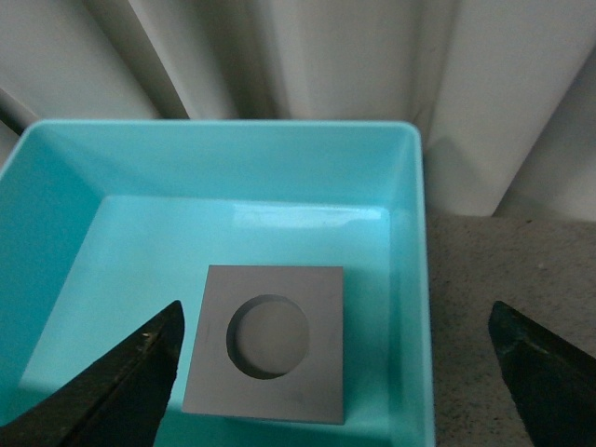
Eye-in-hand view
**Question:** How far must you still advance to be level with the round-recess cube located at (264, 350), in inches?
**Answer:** 3

